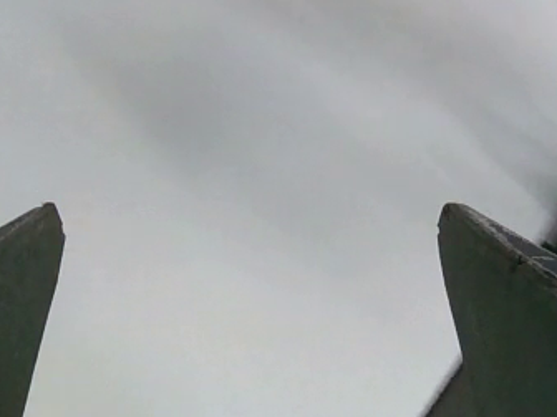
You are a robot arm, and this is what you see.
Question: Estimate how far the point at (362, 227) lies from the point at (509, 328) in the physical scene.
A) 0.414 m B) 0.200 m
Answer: A

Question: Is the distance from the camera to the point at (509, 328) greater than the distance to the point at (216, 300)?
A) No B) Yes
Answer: A

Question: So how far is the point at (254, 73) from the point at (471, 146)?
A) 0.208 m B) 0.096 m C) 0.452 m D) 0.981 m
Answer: A

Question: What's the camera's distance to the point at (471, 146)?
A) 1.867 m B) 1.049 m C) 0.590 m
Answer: C

